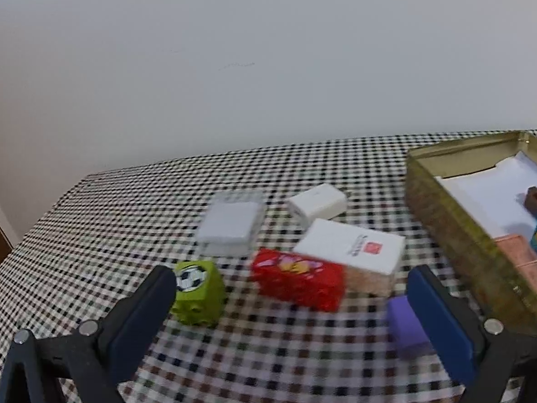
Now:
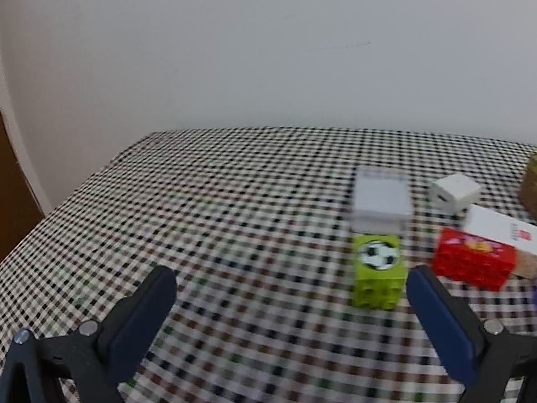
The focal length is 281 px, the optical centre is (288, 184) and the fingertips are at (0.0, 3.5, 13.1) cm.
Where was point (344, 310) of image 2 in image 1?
[175, 326]
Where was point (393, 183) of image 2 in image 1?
[246, 205]
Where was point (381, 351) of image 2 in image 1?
[196, 364]
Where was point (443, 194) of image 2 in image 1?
[297, 210]
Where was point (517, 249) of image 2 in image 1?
[350, 267]
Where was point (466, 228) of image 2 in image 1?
[297, 246]
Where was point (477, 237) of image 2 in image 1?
[298, 257]
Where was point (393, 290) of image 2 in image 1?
[193, 310]
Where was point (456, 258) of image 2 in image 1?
[267, 280]
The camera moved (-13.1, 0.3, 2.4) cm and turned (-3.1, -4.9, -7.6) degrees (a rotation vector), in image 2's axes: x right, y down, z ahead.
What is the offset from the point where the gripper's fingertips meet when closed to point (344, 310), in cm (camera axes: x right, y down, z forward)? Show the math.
In image 1: (175, 326)
Lens distortion: too large to triangulate
Depth ≈ 18.7 cm
Right of the camera ≈ 4.1 cm
Down from the camera ≈ 9.2 cm
From the fingertips = (right, down, depth) - fingertips = (4.1, 9.2, 18.7) - (0.0, 3.5, 13.1) = (4.1, 5.7, 5.6) cm
Between the fingers? no
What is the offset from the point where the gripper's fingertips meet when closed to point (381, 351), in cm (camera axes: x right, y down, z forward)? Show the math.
In image 1: (196, 364)
Lens distortion: too large to triangulate
Depth ≈ 15.4 cm
Right of the camera ≈ 6.2 cm
Down from the camera ≈ 11.0 cm
From the fingertips = (right, down, depth) - fingertips = (6.2, 11.0, 15.4) - (0.0, 3.5, 13.1) = (6.2, 7.5, 2.3) cm
Between the fingers? no
